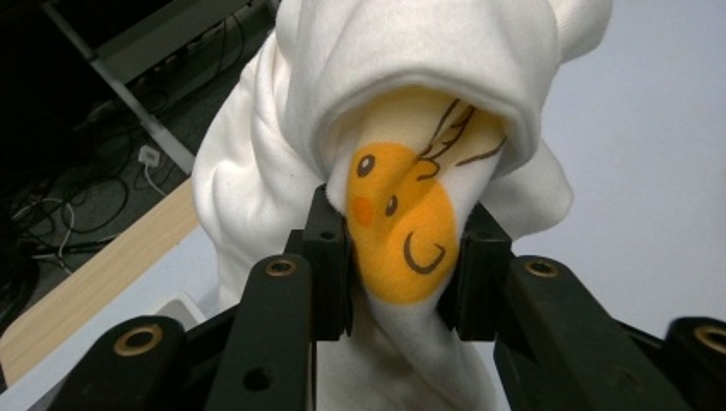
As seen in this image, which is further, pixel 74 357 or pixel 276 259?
pixel 74 357

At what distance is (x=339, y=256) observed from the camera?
80mm

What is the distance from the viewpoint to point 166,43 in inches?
59.13

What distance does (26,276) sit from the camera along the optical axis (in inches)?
49.59

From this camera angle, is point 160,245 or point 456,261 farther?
point 160,245

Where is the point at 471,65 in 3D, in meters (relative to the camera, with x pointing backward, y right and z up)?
(-0.066, 0.019, 0.025)

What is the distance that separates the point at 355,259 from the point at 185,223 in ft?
1.319

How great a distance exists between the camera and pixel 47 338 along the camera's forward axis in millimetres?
382

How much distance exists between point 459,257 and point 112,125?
2074 millimetres

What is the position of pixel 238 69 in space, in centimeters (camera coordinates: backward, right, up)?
(-177.3, -59.6, 65.4)

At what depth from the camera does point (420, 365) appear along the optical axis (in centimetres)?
8.8

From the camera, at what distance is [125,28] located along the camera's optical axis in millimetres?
1532

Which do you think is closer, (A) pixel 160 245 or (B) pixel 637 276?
(B) pixel 637 276

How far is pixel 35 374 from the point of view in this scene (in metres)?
0.338

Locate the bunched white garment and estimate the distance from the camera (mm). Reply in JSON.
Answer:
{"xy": [403, 146], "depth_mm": 76}

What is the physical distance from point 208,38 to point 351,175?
2246mm

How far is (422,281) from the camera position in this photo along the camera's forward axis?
78 millimetres

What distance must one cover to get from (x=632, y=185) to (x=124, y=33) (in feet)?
5.686
